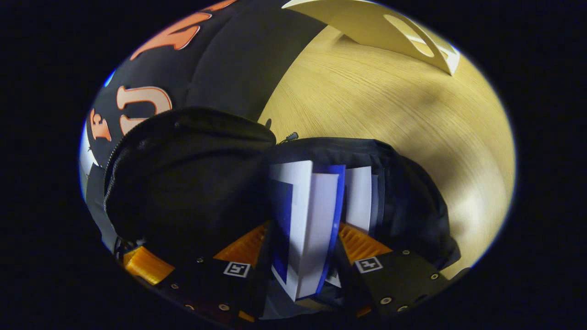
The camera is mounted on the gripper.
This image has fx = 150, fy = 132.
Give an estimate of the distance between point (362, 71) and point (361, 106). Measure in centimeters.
Around 7.4 centimeters
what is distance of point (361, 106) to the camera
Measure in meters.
Around 0.173 meters
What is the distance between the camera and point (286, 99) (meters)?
Around 0.364 meters
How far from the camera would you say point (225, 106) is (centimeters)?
Around 44.1 centimeters
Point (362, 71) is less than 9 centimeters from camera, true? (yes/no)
No
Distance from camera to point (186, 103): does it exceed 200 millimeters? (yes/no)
Yes
